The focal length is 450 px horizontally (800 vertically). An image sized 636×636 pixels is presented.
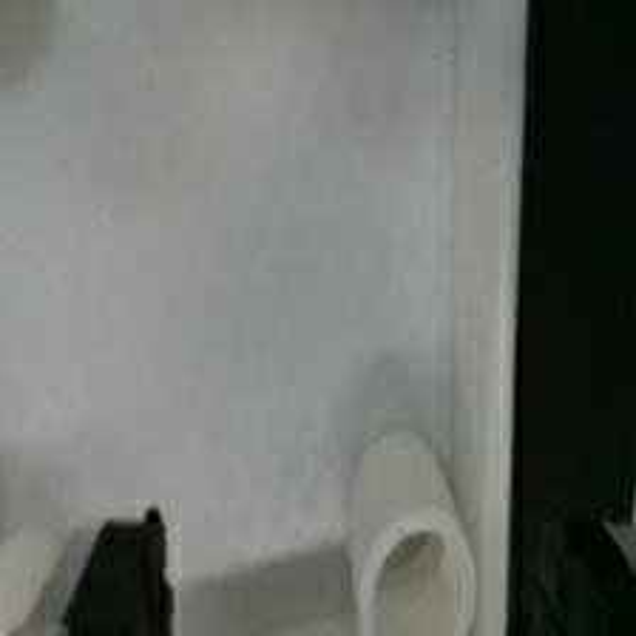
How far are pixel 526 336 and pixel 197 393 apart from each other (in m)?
0.10

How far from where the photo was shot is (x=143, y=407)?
0.14m

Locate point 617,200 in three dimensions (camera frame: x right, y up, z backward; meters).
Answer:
(0.091, 0.020, -0.138)

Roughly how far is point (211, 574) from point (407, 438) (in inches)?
2.70

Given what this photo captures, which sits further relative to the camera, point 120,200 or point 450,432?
point 450,432

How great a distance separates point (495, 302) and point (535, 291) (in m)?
0.03

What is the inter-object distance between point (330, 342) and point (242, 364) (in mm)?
27

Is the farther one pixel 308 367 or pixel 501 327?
pixel 308 367

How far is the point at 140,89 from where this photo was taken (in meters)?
0.12

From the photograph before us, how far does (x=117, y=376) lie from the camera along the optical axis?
0.436 feet

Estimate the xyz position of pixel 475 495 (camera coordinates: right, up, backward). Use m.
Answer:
(0.045, -0.030, -0.133)

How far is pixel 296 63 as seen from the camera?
0.12 metres

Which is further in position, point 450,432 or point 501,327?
point 450,432

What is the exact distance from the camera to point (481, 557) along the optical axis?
131 millimetres

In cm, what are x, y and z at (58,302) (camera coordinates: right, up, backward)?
(-7.5, 0.2, -12.8)

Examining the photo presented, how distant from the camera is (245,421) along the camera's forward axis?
0.458ft

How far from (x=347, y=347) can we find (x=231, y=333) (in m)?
0.04

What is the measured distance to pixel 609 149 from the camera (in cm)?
13.5

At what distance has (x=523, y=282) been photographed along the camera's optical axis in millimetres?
140

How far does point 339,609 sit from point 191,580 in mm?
50

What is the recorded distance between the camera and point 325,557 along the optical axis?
0.497 feet
